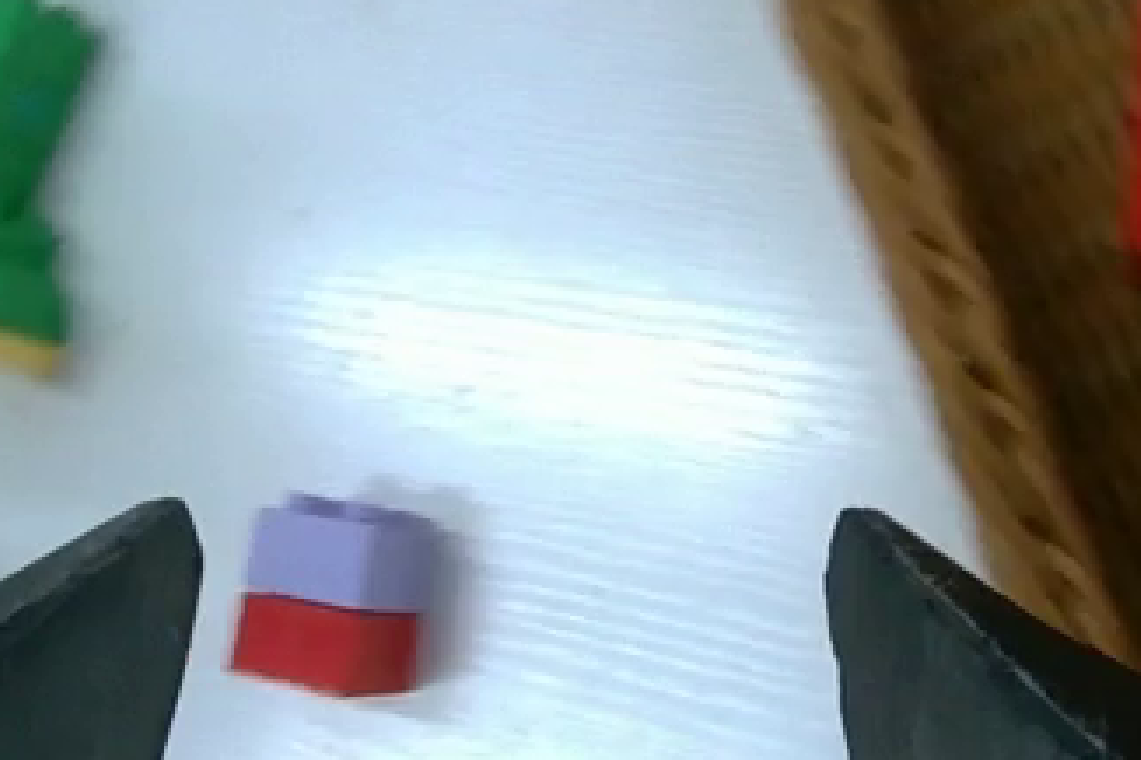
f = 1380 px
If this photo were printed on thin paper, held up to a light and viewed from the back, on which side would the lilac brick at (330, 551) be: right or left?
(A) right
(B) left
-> A
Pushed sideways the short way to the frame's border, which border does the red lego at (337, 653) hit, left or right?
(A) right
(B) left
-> B
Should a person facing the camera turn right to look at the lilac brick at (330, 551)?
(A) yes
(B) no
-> A
